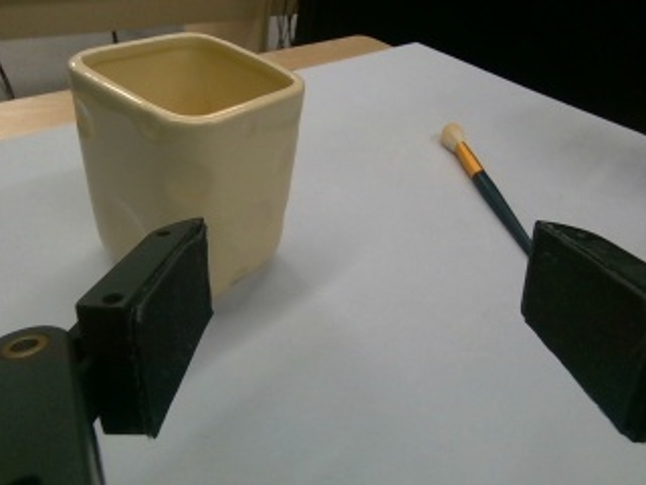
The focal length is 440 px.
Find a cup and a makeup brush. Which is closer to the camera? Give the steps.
Cup: pixel (188, 106), depth ≈ 24.8 cm
Makeup brush: pixel (453, 132), depth ≈ 42.5 cm
Compare the depths: 24.8 < 42.5
Closer to the camera: cup
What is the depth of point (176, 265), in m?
0.084
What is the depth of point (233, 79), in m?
0.236
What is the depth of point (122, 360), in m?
0.068
